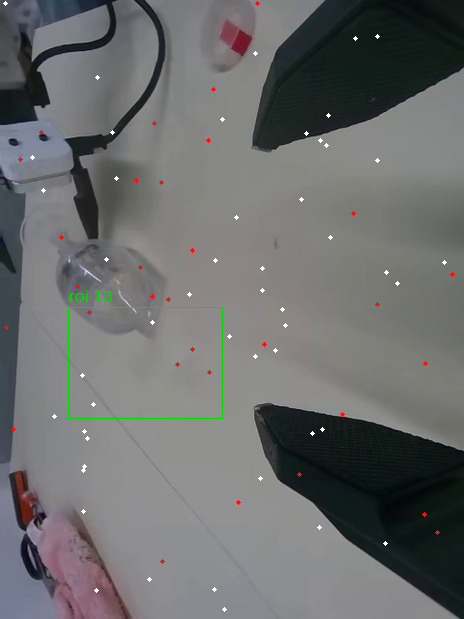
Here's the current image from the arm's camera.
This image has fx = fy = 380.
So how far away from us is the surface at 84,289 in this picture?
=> ~31.5 cm
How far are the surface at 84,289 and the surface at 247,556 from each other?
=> ~23.7 cm
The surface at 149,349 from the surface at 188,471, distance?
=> ~11.0 cm
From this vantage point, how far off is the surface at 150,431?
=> ~35.3 cm
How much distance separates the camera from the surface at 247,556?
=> ~26.2 cm
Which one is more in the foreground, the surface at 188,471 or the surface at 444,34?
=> the surface at 444,34
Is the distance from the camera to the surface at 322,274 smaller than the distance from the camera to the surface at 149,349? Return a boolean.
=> true
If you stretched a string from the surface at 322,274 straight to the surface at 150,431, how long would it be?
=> ~23.2 cm
